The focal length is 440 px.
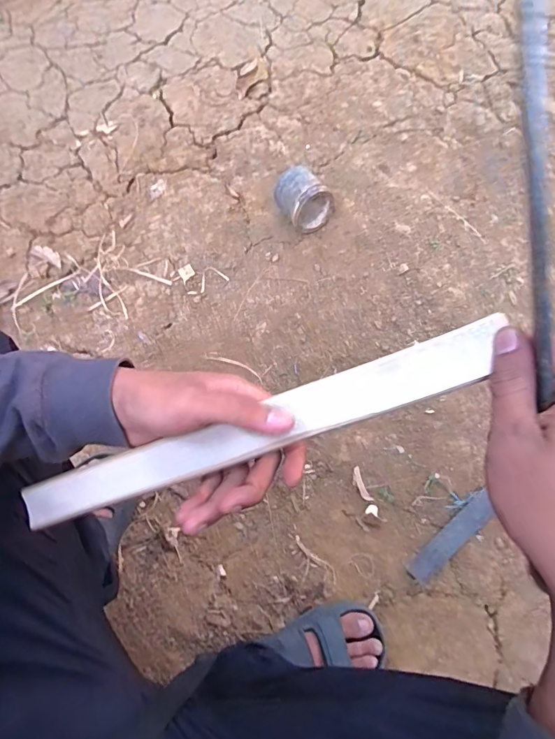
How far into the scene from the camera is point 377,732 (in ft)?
0.934

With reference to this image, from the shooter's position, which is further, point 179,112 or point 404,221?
point 179,112

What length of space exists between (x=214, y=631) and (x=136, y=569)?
14.6cm

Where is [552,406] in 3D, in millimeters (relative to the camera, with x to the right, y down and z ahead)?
(131, 18, 208)

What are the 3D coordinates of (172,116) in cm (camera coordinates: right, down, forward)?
(-24.7, -59.4, 102.3)

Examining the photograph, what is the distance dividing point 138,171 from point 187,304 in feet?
1.233

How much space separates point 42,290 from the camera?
2.800ft

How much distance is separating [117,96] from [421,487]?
3.648 feet

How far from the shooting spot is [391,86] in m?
1.050

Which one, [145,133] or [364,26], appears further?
[364,26]

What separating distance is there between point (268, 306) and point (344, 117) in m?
0.531

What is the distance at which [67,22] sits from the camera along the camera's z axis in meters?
1.171

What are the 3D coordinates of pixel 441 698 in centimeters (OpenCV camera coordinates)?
(11.2, 22.5, 29.8)

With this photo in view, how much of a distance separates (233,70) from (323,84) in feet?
0.737

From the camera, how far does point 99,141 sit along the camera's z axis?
1.007 m

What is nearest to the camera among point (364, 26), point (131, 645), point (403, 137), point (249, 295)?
point (131, 645)

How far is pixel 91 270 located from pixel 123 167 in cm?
28.0

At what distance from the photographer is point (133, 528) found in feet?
2.234

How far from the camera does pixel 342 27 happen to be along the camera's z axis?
1.154 m

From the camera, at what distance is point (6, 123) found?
3.393ft

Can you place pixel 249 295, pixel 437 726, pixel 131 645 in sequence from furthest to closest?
pixel 249 295, pixel 131 645, pixel 437 726

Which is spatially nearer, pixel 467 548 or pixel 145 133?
pixel 467 548

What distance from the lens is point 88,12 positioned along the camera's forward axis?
1.188 metres
